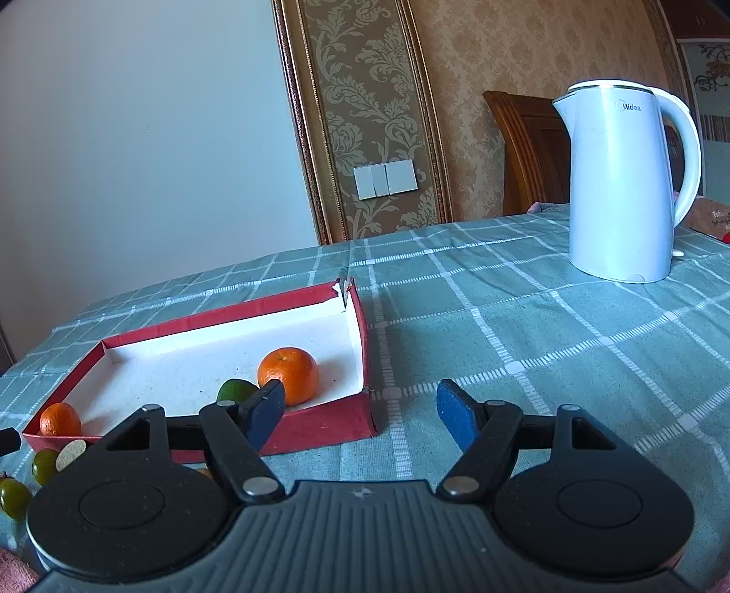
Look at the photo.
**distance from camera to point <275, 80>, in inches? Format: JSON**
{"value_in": 29.8}

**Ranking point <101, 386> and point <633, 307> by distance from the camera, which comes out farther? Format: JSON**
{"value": "point <101, 386>"}

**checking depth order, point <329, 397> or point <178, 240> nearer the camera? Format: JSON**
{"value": "point <329, 397>"}

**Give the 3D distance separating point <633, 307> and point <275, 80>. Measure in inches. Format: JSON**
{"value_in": 36.6}

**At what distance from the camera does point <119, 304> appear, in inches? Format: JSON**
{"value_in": 24.7}

